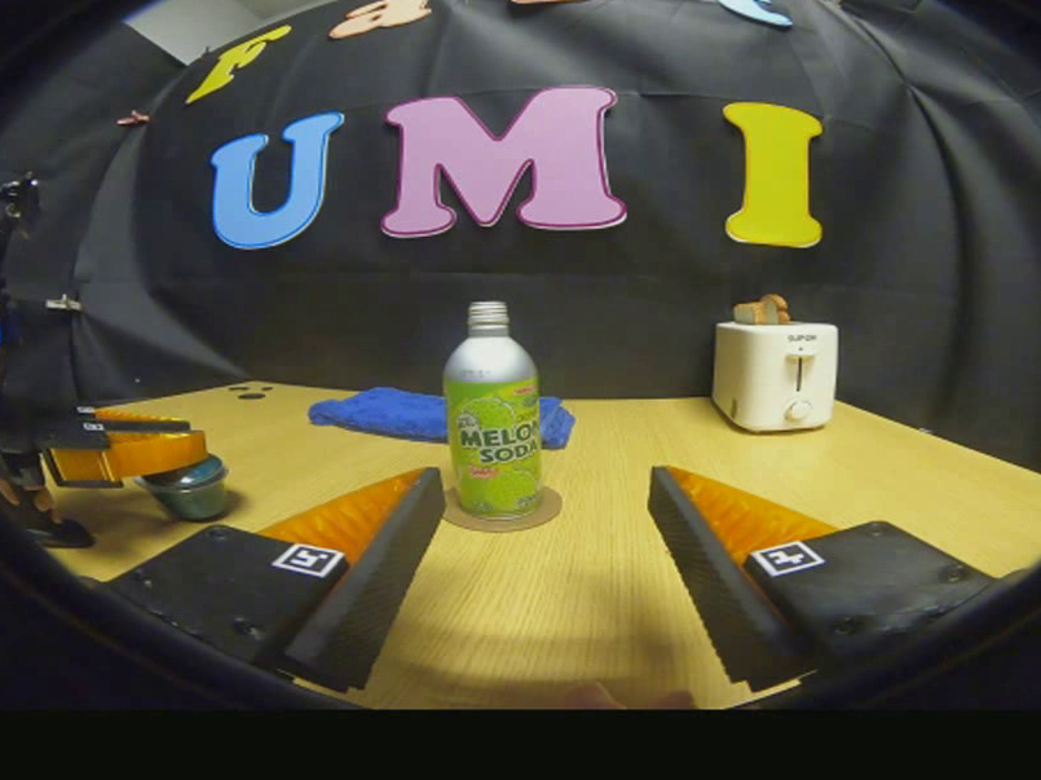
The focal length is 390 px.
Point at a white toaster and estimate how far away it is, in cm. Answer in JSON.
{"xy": [777, 357], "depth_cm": 37.7}
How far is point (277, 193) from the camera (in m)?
0.518
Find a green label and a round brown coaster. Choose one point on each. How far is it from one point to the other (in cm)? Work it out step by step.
Green label: pixel (489, 406), depth ≈ 24.1 cm
Round brown coaster: pixel (495, 525), depth ≈ 24.2 cm
Offset across the image ≈ 9.8 cm
Depth offset = 24.2 - 24.1 = 0.1 cm
Straight-line distance = √(offset across the image² + depth offset²) = √(9.8² + 0.1²) = 9.8 cm
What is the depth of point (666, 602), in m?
0.153
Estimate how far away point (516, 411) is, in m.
0.247
